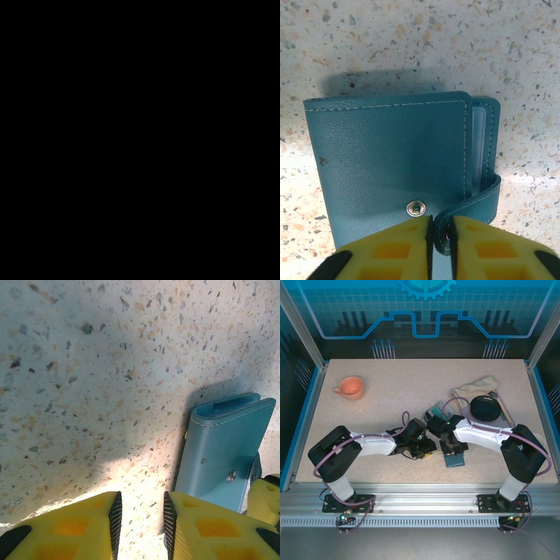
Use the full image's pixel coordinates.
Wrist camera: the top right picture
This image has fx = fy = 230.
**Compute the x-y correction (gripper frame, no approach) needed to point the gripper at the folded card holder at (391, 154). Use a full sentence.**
The sideways and vertical offset from the gripper's axis to the folded card holder at (391, 154) is 2.1cm left and 2.6cm up.

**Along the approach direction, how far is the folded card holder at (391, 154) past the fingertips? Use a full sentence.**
Along where the gripper points, the separation between its tips and the folded card holder at (391, 154) is 1.4cm.

